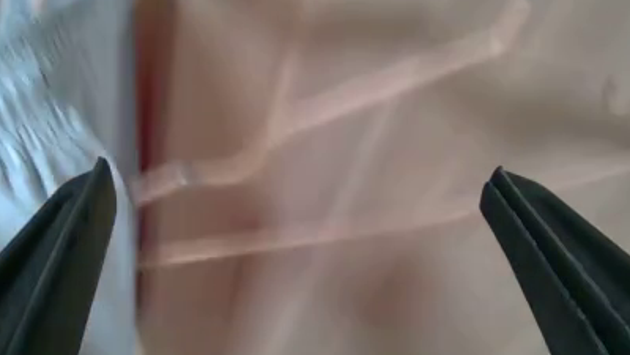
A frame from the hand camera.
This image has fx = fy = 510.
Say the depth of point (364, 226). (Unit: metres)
approx. 0.633 m

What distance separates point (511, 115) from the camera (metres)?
approx. 0.503 m

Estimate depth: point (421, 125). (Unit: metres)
approx. 0.523 m

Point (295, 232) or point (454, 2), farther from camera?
point (295, 232)

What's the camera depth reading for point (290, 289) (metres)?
approx. 0.738 m

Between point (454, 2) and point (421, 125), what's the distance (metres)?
approx. 0.127 m

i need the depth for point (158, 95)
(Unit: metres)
approx. 0.533 m

